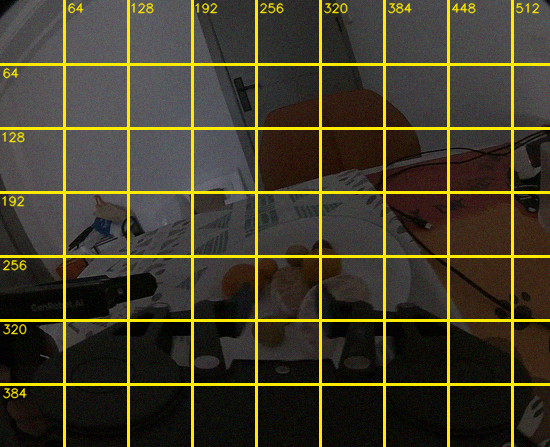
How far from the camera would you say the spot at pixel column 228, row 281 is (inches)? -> 9.7 inches
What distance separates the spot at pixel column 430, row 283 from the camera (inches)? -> 7.7 inches
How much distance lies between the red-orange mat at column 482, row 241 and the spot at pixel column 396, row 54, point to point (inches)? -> 43.3 inches
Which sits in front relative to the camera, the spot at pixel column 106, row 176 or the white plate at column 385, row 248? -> the white plate at column 385, row 248
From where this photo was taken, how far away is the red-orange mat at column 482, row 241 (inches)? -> 9.0 inches
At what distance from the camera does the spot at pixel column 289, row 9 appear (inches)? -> 47.4 inches
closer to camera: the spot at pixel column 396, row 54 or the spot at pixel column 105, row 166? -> the spot at pixel column 396, row 54
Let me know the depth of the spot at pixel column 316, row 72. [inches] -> 55.8 inches
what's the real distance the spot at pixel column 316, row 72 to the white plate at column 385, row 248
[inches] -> 61.6 inches
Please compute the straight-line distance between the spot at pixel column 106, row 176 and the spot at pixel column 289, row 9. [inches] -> 69.9 inches
